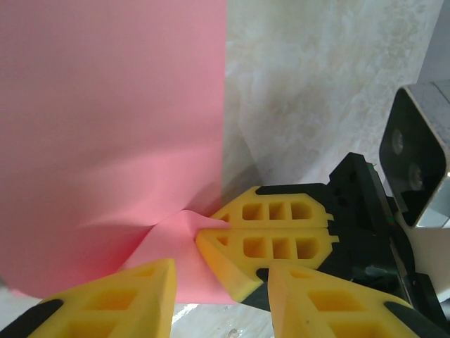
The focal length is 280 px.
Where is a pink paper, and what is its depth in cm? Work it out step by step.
Pixel: (171, 239)
Opposite edges: (179, 302), (180, 212)
Size in the image = sqrt((180 - 179)**2 + (302 - 212)**2) = 90 px
Actual size ~ 4.0 cm
Distance = focal length * actual size / size in the image = 280 * 4.0 / 90 = 12.4 cm
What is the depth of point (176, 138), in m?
0.12
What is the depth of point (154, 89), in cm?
10.1
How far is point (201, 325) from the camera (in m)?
0.18
